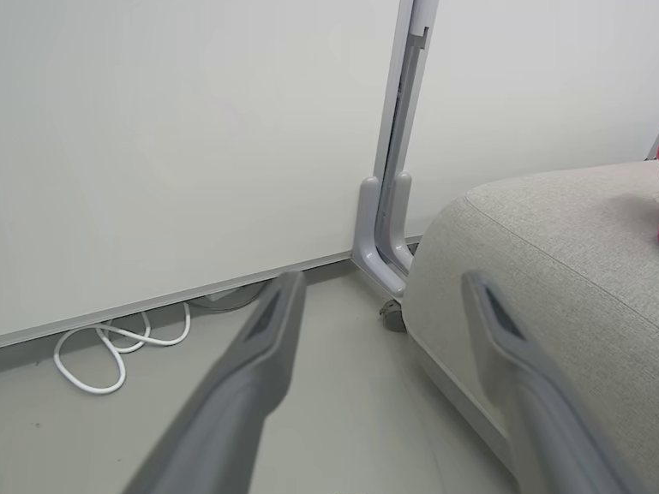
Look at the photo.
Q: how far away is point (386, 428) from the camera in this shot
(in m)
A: 0.617m
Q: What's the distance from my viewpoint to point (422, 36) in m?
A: 0.678m
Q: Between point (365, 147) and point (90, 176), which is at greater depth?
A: point (365, 147)
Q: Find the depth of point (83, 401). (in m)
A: 0.640m
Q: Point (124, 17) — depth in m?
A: 0.500m
